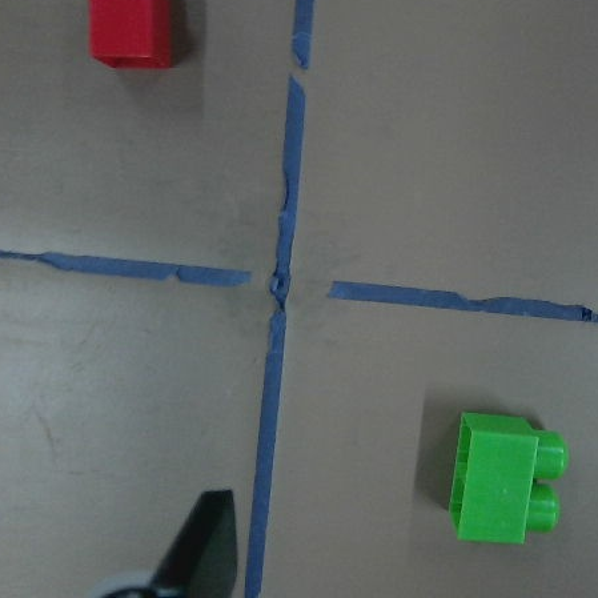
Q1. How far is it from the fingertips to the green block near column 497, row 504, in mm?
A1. Something like 199 mm.

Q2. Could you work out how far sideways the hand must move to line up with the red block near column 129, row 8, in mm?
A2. 133 mm left to line up with the red block near column 129, row 8.

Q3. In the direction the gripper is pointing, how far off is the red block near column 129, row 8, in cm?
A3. About 16.3 cm along the axis.

